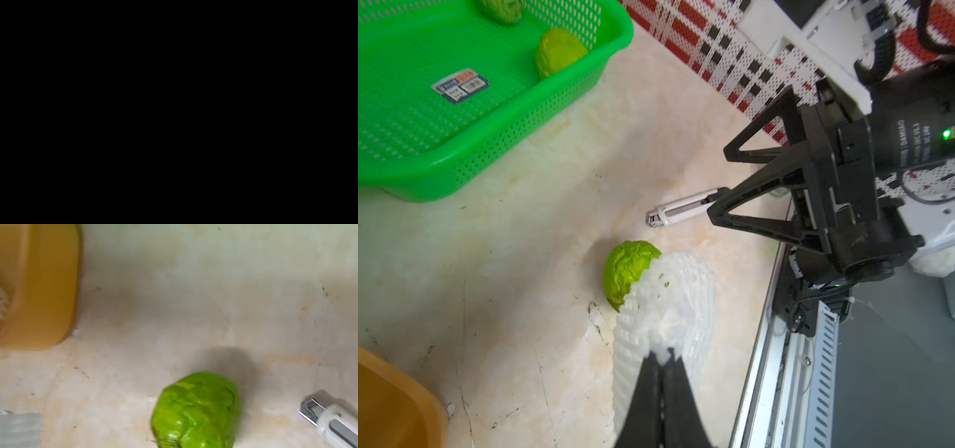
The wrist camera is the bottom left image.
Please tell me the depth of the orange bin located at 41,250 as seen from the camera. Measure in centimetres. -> 29.0 cm
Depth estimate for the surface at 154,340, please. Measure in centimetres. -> 28.2 cm
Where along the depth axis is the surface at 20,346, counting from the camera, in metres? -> 0.288 m
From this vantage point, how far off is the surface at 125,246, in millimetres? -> 317 mm
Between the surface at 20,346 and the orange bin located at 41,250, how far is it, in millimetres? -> 80 mm
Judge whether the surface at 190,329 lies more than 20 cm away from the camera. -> yes
